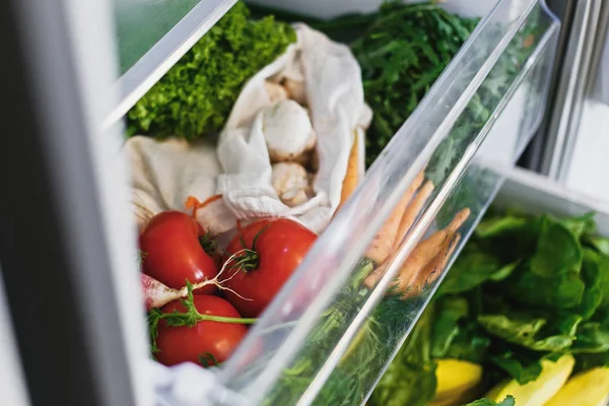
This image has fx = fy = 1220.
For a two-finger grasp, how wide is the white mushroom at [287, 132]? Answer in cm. 5.4 centimetres
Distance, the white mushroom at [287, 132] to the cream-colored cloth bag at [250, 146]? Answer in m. 0.036 metres
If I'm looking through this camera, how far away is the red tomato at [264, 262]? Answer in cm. 95.5 centimetres
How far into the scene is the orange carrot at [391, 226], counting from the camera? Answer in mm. 920 millimetres
